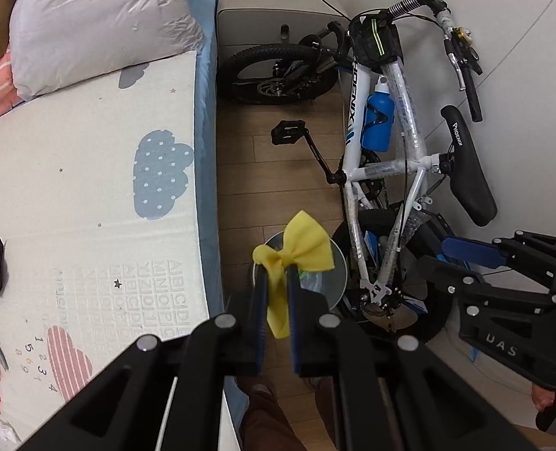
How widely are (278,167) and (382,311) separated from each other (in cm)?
62.8

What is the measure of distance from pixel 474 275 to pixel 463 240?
46 mm

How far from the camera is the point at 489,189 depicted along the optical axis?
402 millimetres

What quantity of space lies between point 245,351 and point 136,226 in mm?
340

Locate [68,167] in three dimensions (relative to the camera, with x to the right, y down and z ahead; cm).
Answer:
(-39.8, -10.1, 34.7)

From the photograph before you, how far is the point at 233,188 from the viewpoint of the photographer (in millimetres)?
903

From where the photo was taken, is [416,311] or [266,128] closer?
[416,311]

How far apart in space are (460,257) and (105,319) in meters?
0.45

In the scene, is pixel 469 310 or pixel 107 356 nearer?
pixel 469 310

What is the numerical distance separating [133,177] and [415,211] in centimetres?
56.7

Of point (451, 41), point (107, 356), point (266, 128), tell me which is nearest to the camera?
point (107, 356)

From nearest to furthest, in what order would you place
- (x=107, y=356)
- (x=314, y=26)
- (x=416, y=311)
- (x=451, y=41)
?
(x=107, y=356)
(x=451, y=41)
(x=416, y=311)
(x=314, y=26)

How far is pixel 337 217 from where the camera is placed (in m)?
0.92

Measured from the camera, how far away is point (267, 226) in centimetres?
88.5

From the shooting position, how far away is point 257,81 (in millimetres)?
790

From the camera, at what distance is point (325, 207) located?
36.52 inches

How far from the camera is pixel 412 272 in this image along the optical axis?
63.6 centimetres

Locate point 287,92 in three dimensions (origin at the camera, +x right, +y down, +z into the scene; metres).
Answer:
(0.035, -0.465, 0.800)

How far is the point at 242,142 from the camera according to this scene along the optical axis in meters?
0.95

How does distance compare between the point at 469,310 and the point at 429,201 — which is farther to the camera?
the point at 429,201

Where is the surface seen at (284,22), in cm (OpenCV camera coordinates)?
(2.1, -64.2, 61.4)

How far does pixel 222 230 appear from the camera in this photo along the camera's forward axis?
86.1cm

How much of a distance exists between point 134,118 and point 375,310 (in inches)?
28.79
